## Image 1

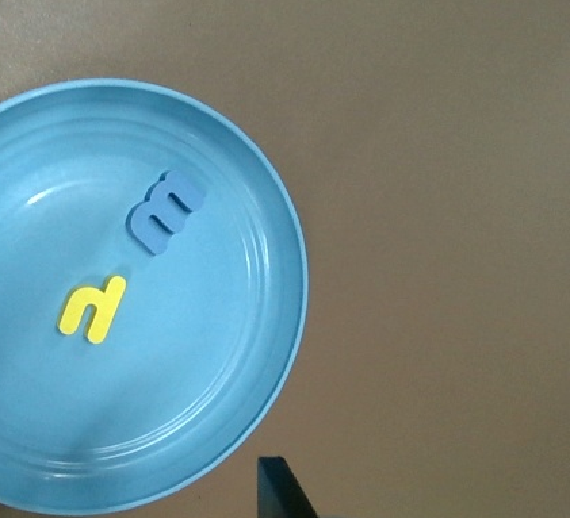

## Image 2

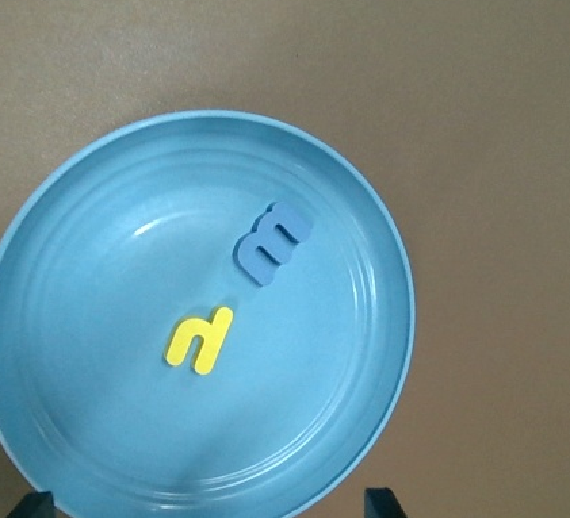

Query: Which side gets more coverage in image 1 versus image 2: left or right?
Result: Right.
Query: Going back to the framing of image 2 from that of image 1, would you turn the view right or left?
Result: Left.
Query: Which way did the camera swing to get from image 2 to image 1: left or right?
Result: Right.
